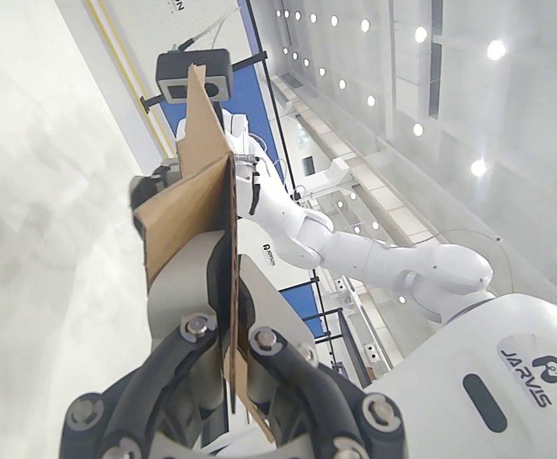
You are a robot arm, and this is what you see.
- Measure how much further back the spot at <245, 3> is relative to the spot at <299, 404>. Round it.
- 8 feet
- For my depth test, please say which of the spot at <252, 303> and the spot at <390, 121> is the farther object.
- The spot at <390, 121>
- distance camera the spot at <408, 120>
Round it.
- 18 feet
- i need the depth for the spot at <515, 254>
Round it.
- 14 feet
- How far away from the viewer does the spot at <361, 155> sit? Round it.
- 21 feet
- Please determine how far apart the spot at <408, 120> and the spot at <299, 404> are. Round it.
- 20 feet
